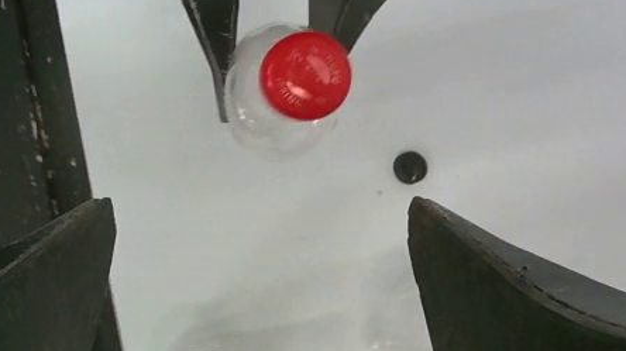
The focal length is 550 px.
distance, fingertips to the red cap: 2.1 inches.
